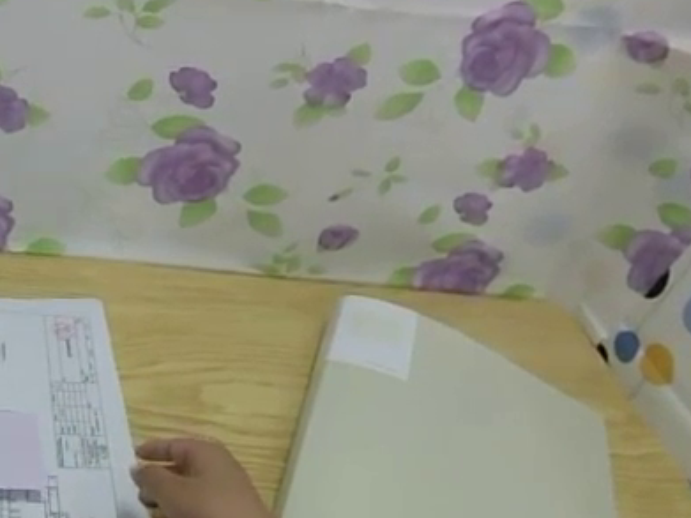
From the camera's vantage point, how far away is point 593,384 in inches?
33.41

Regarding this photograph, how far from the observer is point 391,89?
2.313ft

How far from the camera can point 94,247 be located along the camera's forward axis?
2.422 feet

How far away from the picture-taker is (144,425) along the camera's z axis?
2.002 feet

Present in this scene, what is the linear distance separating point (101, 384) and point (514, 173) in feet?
1.358

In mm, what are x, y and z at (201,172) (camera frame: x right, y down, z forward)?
(-119, -79, 713)

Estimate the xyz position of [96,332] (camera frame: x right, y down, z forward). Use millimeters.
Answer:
(-195, 65, 664)

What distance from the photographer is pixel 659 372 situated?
819 millimetres

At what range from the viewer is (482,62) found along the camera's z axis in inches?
28.41

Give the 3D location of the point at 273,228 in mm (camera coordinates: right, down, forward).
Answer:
(-64, -30, 765)

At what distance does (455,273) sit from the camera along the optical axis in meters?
0.871

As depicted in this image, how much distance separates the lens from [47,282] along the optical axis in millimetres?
703

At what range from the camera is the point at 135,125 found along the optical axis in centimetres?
66.3
